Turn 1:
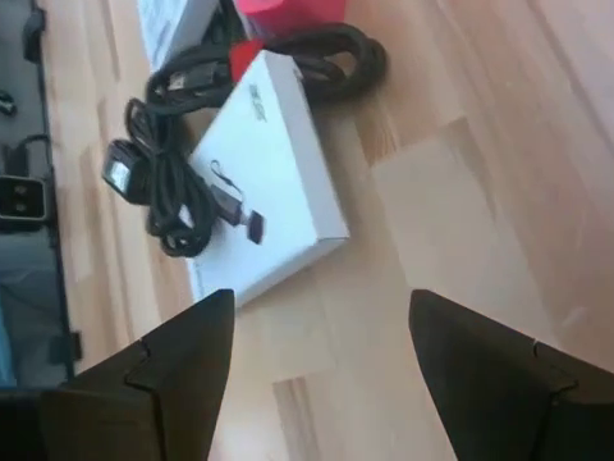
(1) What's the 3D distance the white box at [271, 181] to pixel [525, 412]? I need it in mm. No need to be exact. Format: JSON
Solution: {"answer_mm": 118}
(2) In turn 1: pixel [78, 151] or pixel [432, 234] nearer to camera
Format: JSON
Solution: {"answer": "pixel [432, 234]"}
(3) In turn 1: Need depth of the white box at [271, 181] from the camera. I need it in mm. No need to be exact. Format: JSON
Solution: {"answer_mm": 163}
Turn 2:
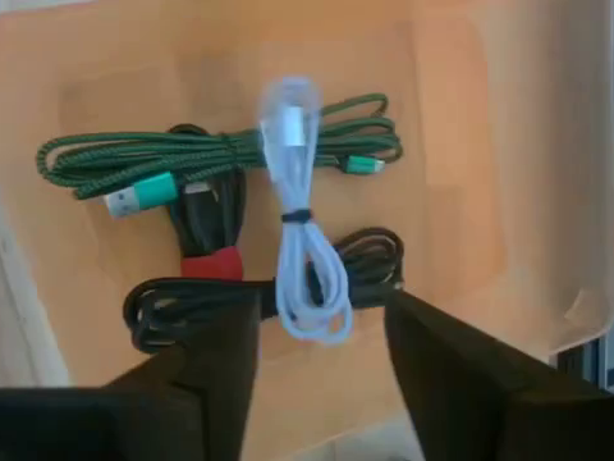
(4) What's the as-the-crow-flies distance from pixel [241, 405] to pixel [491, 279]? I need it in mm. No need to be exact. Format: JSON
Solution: {"answer_mm": 234}
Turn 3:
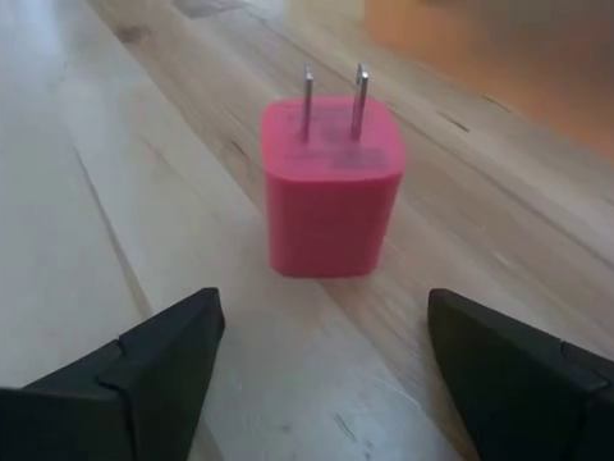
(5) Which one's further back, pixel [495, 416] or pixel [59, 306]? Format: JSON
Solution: {"answer": "pixel [59, 306]"}
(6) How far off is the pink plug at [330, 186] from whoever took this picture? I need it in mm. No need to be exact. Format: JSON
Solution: {"answer_mm": 90}
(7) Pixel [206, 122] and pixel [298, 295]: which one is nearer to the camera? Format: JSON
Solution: {"answer": "pixel [298, 295]"}
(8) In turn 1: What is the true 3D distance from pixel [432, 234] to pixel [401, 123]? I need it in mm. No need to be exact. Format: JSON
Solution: {"answer_mm": 49}
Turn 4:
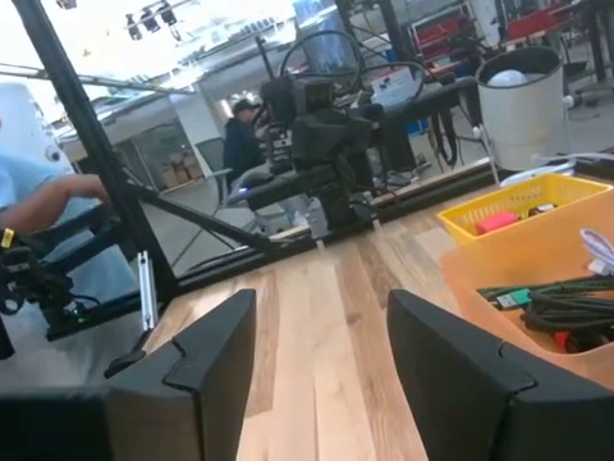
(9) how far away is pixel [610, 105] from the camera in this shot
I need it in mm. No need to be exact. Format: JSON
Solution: {"answer_mm": 3702}
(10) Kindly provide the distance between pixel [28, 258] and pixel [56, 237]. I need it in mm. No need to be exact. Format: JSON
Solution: {"answer_mm": 77}
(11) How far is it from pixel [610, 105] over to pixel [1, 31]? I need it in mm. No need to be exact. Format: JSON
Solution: {"answer_mm": 5073}
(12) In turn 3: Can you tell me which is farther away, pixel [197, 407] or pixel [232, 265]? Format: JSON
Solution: {"answer": "pixel [232, 265]"}
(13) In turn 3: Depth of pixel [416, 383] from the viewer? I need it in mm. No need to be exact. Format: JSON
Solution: {"answer_mm": 98}
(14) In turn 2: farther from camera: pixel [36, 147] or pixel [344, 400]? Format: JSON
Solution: {"answer": "pixel [344, 400]"}
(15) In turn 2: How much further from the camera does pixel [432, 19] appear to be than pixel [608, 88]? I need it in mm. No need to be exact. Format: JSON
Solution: {"answer_mm": 44}
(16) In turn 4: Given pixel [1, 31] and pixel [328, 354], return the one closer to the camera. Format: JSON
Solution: {"answer": "pixel [328, 354]"}
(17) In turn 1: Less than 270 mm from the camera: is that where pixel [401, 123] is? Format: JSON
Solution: {"answer": true}
